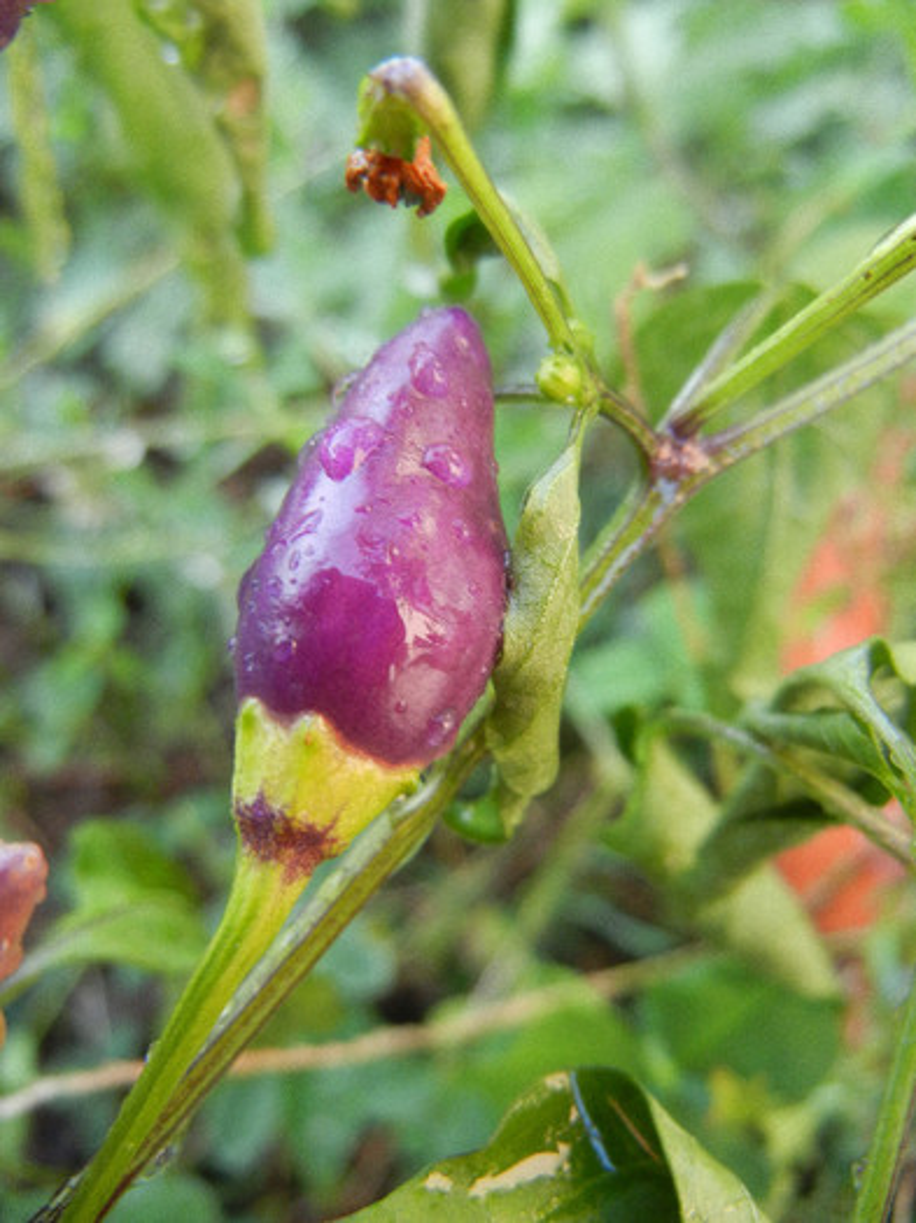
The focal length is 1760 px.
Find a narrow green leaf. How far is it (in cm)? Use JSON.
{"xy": [539, 634], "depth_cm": 9.4}
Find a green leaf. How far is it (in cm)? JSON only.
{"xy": [579, 1163], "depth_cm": 10.7}
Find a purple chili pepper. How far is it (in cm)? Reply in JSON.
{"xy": [385, 555], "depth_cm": 9.0}
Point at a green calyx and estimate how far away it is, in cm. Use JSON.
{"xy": [304, 788], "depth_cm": 9.0}
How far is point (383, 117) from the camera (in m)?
0.09
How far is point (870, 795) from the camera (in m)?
0.11
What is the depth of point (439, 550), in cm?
9.1
